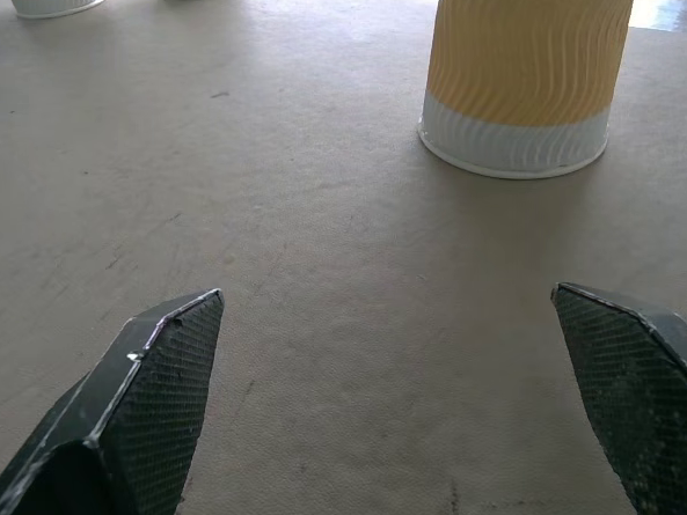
In camera coordinates, the spot at pixel <46, 391> has a depth of 5 in.
Along the camera's viewing axis, the spot at pixel <576, 65> is 6 in out.
The spot at pixel <490, 236> appears at a camera distance of 6 in.
The camera is separated from the spot at pixel <74, 181> by 7 in.
In camera coordinates, the spot at pixel <349, 273> has a depth of 5 in.
